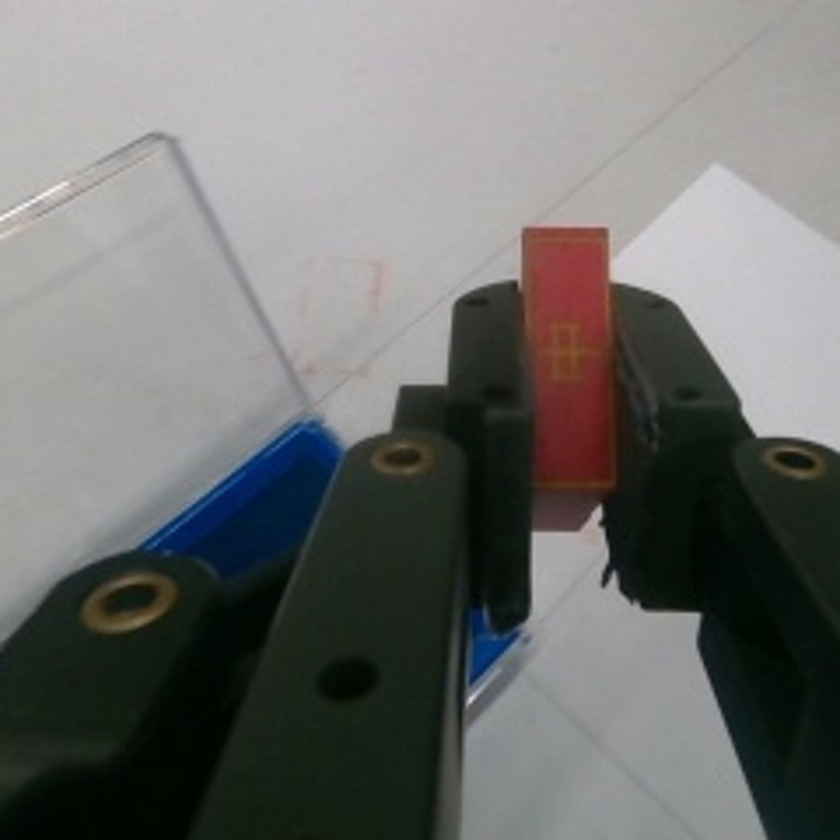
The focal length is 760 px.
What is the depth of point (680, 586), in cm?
9.2
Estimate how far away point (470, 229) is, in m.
0.263
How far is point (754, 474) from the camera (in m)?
0.078
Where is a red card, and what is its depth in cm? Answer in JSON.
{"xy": [568, 358], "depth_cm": 10.5}
